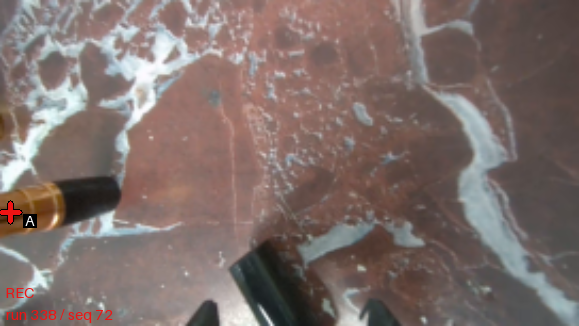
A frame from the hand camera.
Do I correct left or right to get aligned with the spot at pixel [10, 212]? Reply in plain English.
My answer: left.
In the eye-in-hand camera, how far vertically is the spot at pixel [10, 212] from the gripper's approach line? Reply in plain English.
2.3 cm up in the tool frame.
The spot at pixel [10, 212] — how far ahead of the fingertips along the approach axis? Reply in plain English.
That'd be 2.2 cm.
